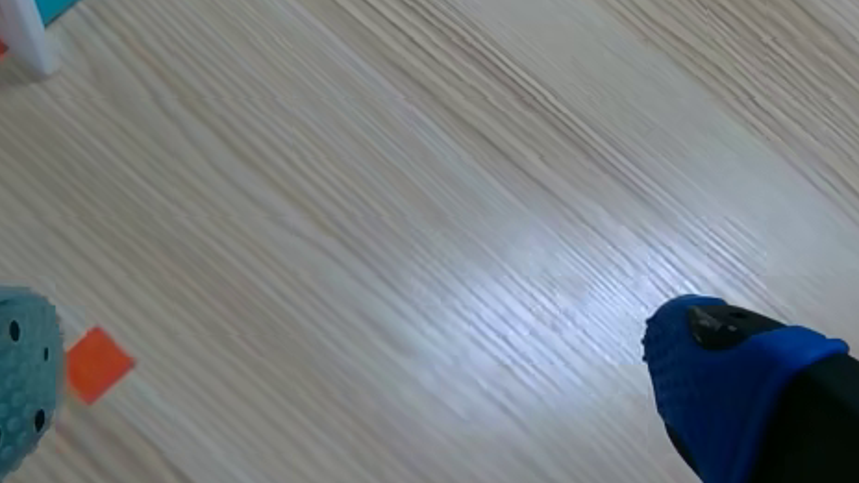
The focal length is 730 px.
gripper aperture needed for the small orange-red square seen at column 97, row 361?
-> 2.1 cm
